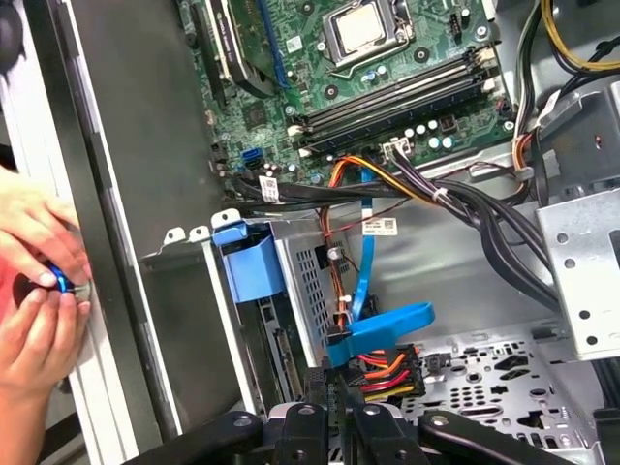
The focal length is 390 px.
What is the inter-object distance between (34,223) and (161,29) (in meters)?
0.252

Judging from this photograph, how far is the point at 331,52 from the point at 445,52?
3.49 inches

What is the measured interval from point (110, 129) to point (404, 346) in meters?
0.203

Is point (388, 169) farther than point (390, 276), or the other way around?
point (390, 276)

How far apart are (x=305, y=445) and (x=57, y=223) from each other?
0.439 meters

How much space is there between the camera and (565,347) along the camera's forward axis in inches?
9.97

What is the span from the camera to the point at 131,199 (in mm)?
229

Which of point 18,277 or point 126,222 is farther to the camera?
point 18,277

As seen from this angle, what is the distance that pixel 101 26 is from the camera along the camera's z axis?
0.244m

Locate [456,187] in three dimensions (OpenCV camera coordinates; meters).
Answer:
(0.095, -0.032, 0.244)

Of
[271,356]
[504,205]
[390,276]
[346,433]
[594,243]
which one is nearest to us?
[346,433]

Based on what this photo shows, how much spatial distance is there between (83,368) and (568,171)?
0.530m

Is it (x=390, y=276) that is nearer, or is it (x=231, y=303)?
(x=231, y=303)

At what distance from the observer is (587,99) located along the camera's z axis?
0.151 metres

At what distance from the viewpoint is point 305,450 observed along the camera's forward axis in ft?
0.294

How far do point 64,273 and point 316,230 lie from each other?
0.318 meters

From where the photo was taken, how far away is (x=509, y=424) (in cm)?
18.8

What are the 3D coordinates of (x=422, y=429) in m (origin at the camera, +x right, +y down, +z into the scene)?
(0.031, 0.052, 0.103)

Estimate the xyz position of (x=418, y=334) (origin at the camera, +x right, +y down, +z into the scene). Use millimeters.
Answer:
(94, 82, 325)

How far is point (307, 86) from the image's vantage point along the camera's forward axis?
326 millimetres

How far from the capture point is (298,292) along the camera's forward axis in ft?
0.686

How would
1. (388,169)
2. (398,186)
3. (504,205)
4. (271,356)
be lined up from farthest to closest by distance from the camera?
(388,169) > (398,186) > (504,205) > (271,356)

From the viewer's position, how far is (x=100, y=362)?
18.00 inches
